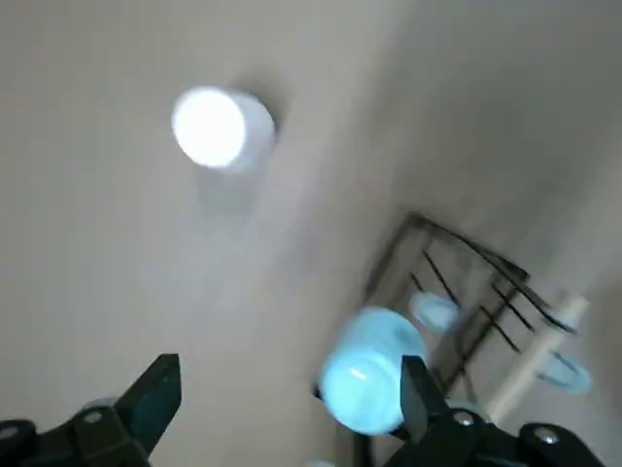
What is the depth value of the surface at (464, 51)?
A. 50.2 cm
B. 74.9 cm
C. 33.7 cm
C

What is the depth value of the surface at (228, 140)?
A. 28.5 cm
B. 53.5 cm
A

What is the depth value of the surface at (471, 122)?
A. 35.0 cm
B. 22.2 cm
A

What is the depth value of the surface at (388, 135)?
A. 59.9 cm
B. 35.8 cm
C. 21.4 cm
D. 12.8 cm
B

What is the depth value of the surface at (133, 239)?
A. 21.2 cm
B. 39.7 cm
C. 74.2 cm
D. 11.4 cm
B

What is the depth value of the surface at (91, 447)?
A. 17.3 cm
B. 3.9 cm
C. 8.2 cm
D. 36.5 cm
C

